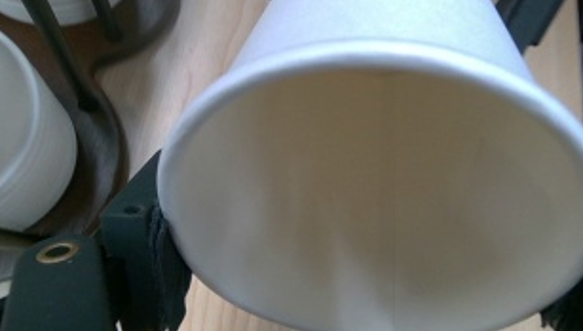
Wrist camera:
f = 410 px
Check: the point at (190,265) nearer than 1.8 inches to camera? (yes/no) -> no
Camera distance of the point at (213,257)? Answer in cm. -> 8.1 centimeters.
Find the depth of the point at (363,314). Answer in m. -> 0.090 meters from the camera.
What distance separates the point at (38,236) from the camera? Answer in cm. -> The camera is 16.5 centimeters from the point at (38,236).
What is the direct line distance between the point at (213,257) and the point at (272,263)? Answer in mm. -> Around 15 millimeters.
